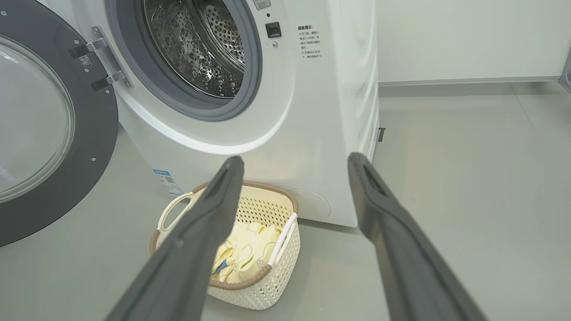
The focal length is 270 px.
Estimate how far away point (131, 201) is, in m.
0.879
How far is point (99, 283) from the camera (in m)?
0.637
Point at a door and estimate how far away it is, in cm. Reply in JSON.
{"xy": [100, 150], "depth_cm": 55.7}
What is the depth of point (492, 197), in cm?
61.2
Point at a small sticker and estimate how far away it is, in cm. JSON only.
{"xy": [85, 61], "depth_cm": 51.4}
